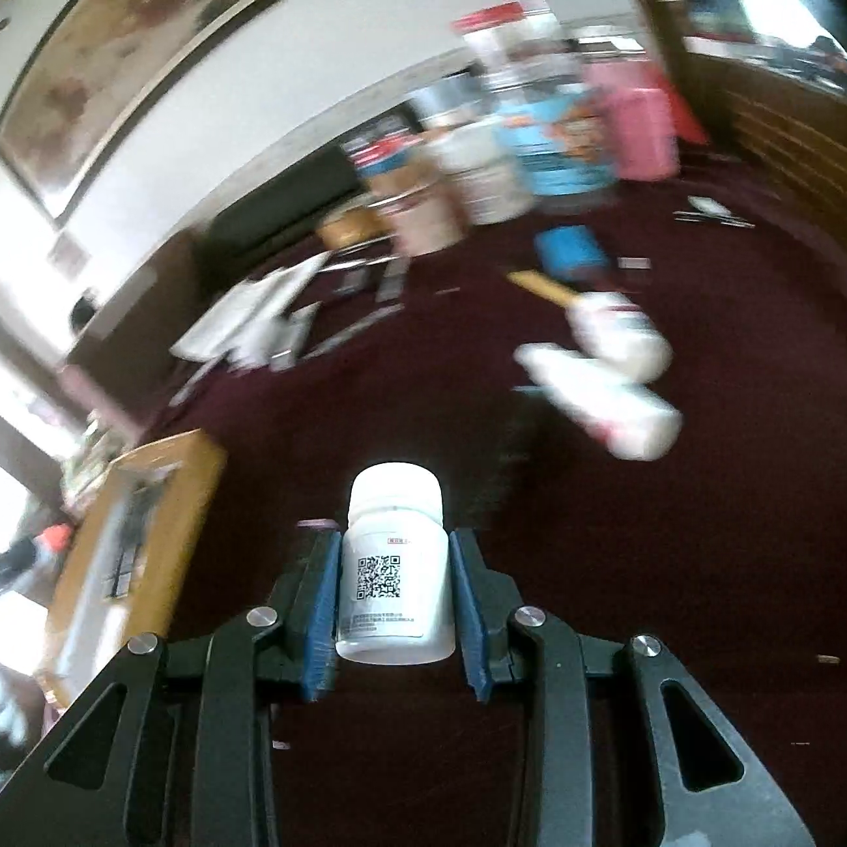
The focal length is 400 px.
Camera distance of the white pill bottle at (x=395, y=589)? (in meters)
approximately 0.097 meters
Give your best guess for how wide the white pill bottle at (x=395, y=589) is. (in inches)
approximately 1.1 inches
